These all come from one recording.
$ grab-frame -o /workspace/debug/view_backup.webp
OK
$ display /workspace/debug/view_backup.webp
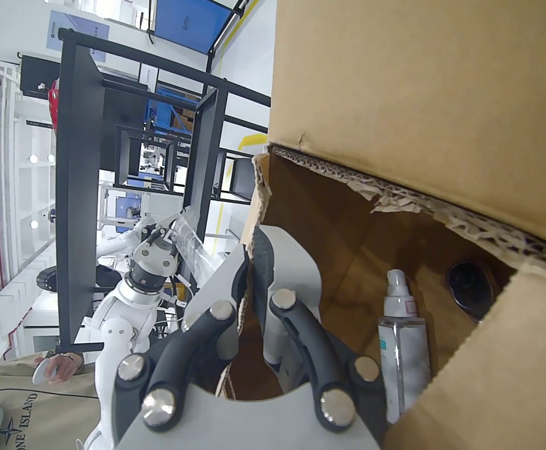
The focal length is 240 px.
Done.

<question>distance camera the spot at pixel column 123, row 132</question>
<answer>~1.307 metres</answer>
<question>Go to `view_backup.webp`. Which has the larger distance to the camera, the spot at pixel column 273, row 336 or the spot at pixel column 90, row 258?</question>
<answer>the spot at pixel column 90, row 258</answer>
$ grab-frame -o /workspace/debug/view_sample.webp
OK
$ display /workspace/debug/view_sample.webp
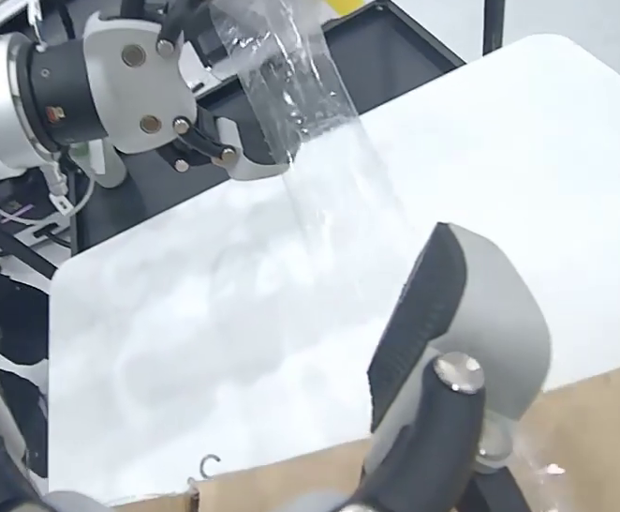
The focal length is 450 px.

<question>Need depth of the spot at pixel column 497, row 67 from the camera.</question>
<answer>~0.462 metres</answer>
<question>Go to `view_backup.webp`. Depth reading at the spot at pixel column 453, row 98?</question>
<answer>~0.071 metres</answer>
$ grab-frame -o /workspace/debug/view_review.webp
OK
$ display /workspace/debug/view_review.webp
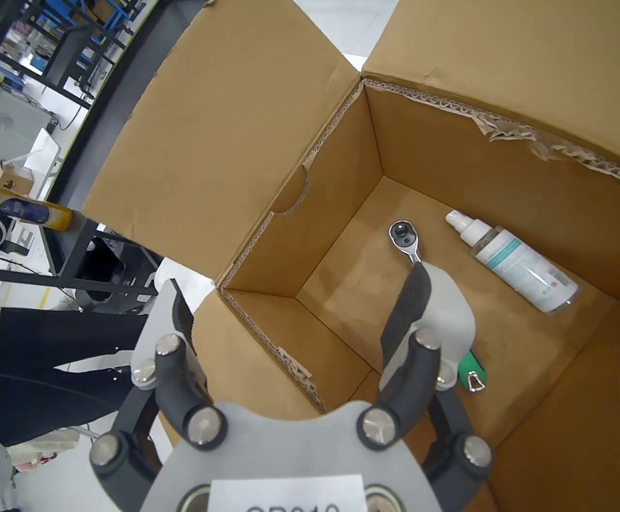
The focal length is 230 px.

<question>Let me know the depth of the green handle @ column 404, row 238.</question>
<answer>~0.284 metres</answer>
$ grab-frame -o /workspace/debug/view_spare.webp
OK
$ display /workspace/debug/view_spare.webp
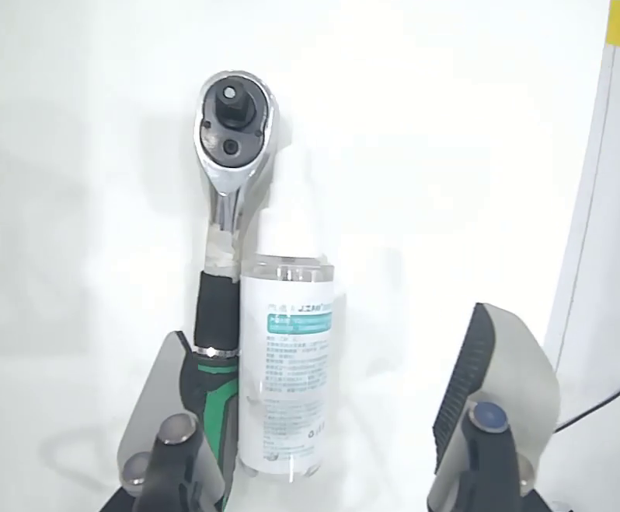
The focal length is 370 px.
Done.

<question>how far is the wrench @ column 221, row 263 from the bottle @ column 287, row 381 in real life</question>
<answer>~0.057 metres</answer>
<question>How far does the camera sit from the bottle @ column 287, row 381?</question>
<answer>~0.153 metres</answer>
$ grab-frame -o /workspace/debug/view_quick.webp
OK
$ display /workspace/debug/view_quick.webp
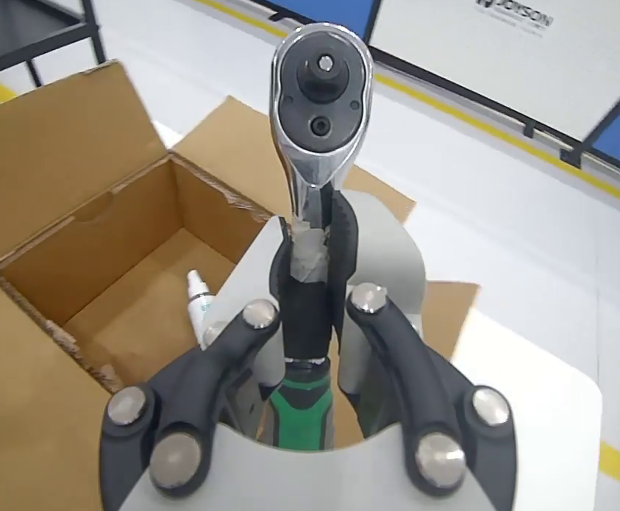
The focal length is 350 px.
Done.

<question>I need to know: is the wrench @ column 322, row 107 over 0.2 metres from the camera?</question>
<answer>no</answer>
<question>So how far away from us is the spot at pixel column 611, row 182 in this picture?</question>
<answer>~1.989 metres</answer>
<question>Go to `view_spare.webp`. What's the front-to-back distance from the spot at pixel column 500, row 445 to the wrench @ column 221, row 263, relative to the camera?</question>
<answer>~0.094 metres</answer>
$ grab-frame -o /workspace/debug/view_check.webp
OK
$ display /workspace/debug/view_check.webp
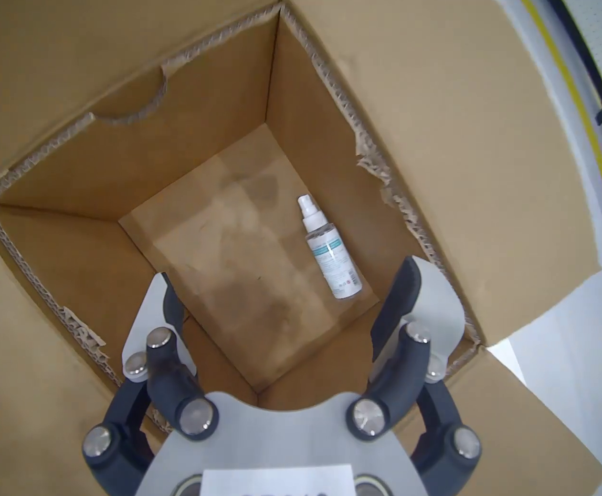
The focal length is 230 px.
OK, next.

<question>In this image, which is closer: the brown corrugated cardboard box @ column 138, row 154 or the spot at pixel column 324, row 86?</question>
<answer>the spot at pixel column 324, row 86</answer>
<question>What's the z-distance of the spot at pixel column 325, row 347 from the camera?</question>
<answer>~0.313 metres</answer>
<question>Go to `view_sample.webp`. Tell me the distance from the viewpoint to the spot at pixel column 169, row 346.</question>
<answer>~0.400 metres</answer>
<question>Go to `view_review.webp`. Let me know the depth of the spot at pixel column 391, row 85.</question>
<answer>~0.184 metres</answer>
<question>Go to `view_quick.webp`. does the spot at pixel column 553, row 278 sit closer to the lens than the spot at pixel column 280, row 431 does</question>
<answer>no</answer>
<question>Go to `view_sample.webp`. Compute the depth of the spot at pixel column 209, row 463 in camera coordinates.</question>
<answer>~0.348 metres</answer>
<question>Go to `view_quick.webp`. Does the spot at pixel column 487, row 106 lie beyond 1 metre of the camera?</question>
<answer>yes</answer>
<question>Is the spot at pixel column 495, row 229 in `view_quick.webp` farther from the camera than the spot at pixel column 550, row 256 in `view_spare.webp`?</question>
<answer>yes</answer>
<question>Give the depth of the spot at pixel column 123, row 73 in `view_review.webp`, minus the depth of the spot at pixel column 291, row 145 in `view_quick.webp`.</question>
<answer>0.468 metres</answer>
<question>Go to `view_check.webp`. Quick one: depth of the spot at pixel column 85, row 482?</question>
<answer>~0.122 metres</answer>
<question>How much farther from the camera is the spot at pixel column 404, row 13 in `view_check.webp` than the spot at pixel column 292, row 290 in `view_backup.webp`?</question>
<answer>0.055 metres</answer>
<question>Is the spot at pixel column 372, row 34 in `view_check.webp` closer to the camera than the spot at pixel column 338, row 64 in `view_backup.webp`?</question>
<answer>no</answer>
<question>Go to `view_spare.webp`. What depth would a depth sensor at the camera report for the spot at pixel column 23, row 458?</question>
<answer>~0.183 metres</answer>
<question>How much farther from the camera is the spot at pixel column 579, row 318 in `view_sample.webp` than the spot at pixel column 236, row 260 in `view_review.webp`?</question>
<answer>0.117 metres</answer>
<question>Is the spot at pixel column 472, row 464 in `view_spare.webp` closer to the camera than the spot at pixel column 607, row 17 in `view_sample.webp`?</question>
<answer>yes</answer>
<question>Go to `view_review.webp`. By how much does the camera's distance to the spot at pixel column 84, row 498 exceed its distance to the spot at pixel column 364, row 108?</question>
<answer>~0.925 metres</answer>
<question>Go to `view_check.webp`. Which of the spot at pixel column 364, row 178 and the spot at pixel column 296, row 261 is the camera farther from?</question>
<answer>the spot at pixel column 296, row 261</answer>
